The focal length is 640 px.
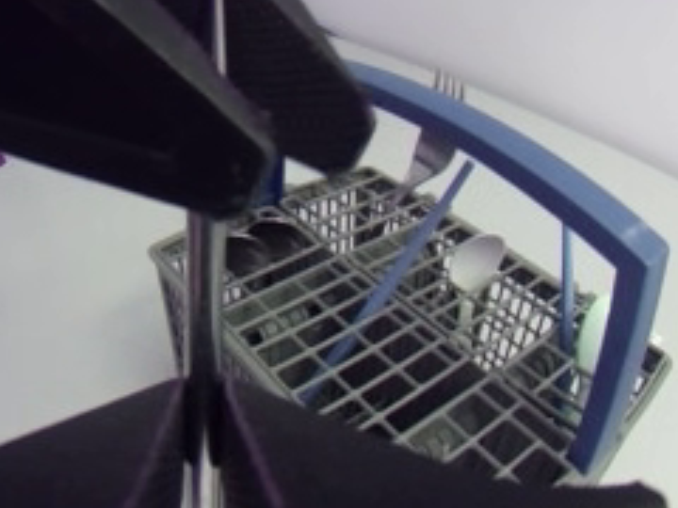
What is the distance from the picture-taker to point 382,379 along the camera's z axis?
248mm

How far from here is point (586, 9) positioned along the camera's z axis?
658 mm

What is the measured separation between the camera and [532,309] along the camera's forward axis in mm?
293

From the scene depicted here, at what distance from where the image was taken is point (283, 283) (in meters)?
0.292

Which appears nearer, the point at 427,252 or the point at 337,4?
the point at 427,252

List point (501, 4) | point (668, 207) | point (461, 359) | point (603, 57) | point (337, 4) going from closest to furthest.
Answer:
point (461, 359)
point (668, 207)
point (603, 57)
point (501, 4)
point (337, 4)

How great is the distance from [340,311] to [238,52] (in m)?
0.191

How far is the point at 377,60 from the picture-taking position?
2.941 ft

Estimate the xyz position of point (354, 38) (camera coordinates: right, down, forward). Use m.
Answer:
(0.032, -0.337, 0.972)

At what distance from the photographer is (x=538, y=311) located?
0.283 m

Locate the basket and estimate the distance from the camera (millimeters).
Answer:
[422,325], 273 millimeters

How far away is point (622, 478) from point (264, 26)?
353mm

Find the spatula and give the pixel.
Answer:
[204,328]

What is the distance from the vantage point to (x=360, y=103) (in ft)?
0.323

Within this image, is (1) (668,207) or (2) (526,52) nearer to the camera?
(1) (668,207)

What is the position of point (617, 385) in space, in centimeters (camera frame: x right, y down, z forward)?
(9.0, 4.2, 18.9)

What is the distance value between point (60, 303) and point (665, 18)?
0.647 m

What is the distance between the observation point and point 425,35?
0.861 metres

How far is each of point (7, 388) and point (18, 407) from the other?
0.88 inches
